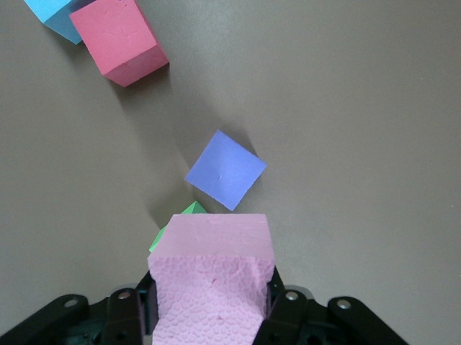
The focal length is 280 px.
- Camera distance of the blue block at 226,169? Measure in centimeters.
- 27.9 cm
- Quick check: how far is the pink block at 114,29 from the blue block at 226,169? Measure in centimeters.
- 16.6 cm
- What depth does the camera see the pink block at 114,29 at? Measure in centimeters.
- 25.4 cm
